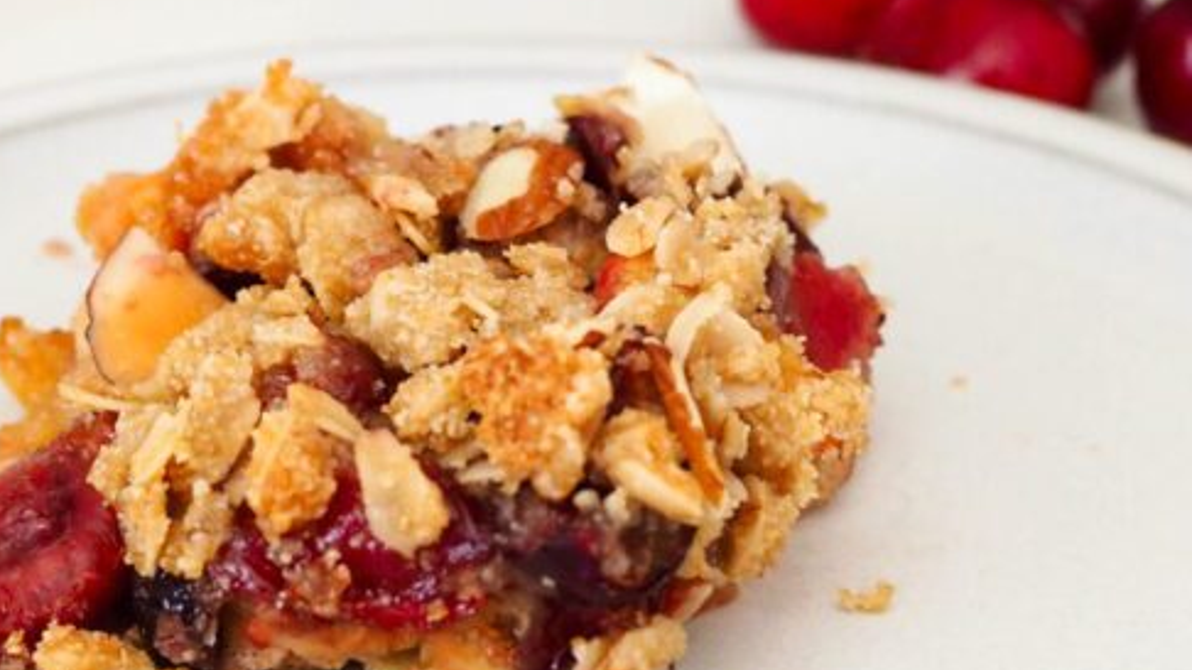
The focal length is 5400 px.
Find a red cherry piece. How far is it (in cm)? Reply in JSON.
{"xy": [359, 565], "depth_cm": 43.9}
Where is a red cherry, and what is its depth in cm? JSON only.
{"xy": [11, 558], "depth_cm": 45.3}
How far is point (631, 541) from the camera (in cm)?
43.4
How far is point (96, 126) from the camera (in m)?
0.546
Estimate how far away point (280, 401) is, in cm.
45.0
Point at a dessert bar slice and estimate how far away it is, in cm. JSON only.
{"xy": [408, 423], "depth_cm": 44.2}
